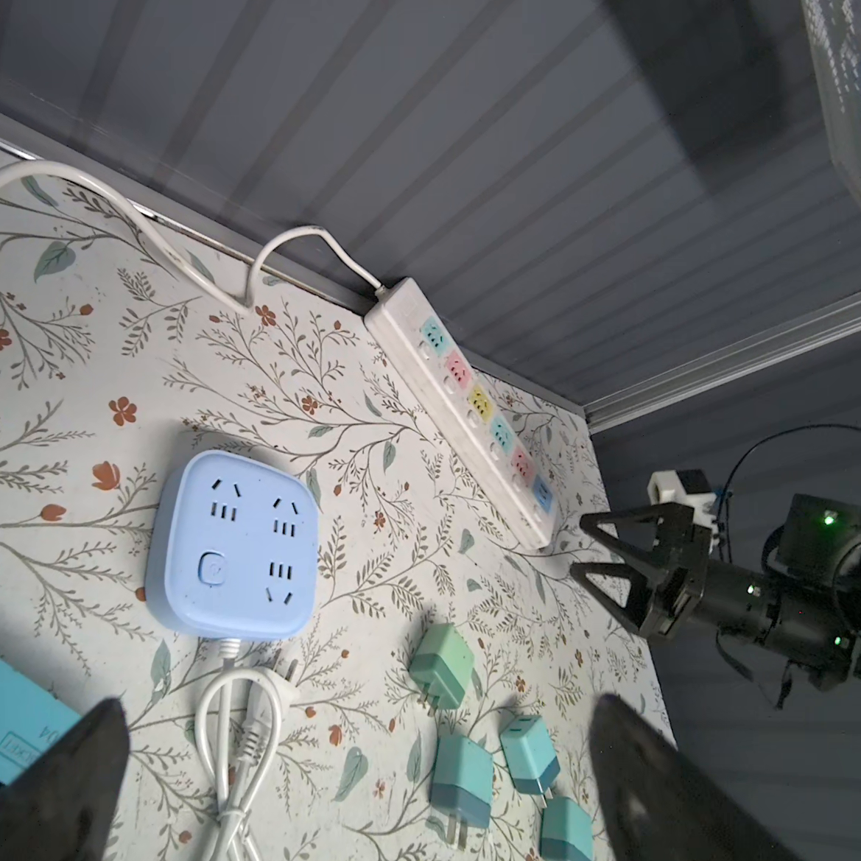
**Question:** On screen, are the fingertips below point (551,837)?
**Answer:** No

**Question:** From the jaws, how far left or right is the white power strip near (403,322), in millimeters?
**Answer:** 51 mm to the right

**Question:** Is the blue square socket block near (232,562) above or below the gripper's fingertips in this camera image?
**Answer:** Above

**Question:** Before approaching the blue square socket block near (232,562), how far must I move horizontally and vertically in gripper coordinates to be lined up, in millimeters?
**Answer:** 69 mm to the left / 96 mm down

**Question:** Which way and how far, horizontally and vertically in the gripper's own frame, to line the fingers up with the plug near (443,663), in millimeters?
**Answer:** 67 mm to the right / 219 mm down

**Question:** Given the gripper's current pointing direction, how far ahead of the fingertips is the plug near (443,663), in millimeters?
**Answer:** About 201 mm

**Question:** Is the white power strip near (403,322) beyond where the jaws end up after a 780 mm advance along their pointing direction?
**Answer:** No

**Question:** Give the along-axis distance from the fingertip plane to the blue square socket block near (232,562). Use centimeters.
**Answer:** About 16.2 cm

